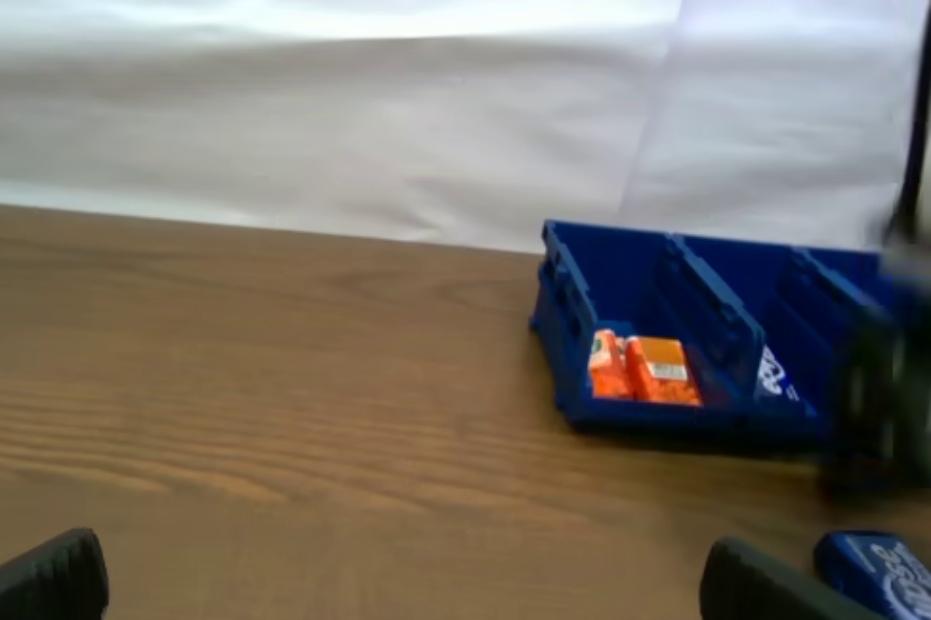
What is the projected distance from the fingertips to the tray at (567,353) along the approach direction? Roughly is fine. 0.28 meters
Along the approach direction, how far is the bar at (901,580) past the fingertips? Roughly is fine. 0.14 meters
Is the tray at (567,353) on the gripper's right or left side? right
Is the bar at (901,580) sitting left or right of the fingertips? right
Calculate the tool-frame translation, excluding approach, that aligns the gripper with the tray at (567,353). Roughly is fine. right 0.09 meters / down 0.10 meters
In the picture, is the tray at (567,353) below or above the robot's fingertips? above
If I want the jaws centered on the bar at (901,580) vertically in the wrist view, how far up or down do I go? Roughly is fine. down 0.14 meters
